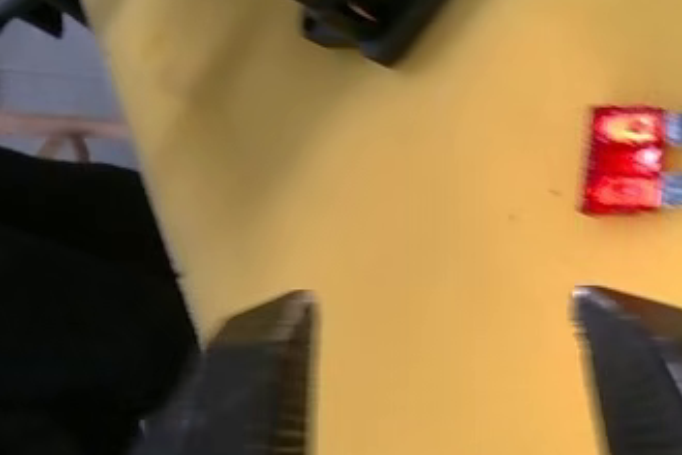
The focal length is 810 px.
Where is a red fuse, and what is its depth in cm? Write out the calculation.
Position in the image: (631, 156)
Edges: (634, 211), (646, 108)
Size in pixels = √((646 - 634)² + (211 - 108)²) = 104 px
Actual size ≈ 1.7 cm
Depth = focal length · actual size / size in pixels = 810 · 1.7 / 104 = 13.2 cm
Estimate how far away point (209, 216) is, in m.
0.236
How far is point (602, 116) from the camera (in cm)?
13.8
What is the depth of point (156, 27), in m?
0.284
